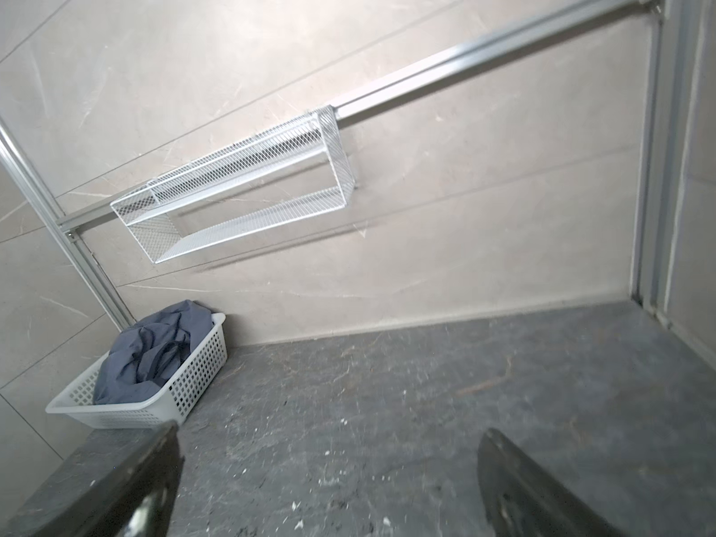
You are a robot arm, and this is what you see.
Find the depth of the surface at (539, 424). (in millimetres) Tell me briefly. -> The range from the camera to the surface at (539, 424) is 406mm.
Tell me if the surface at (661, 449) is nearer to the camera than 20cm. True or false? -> False.
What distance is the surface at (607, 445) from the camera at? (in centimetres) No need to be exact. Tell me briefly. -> The estimated depth of the surface at (607, 445) from the camera is 37cm.
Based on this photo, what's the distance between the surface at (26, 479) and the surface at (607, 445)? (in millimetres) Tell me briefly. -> The direct distance between the surface at (26, 479) and the surface at (607, 445) works out to 1026mm.
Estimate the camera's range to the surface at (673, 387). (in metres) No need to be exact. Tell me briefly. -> The surface at (673, 387) has a depth from the camera of 0.41m.
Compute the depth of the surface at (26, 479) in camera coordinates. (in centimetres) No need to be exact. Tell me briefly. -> Along the camera's viewing axis, the surface at (26, 479) is 57cm out.
